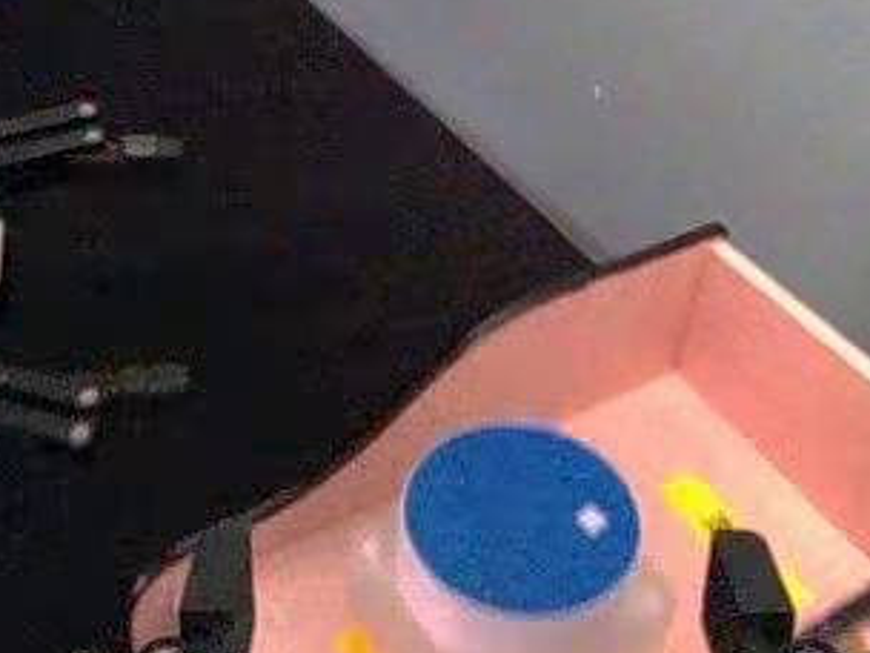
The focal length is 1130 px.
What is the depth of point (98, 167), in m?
0.350
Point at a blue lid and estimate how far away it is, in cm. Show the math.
Pixel: (522, 516)
Opposite edges: (404, 521), (636, 521)
Size in pixels = 636 - 404 = 232 px
Physical size ≈ 5.1 cm
Distance = focal length * physical size / size in pixels = 1130 * 5.1 / 232 = 24.8 cm
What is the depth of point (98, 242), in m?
0.525
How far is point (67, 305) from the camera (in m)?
0.489
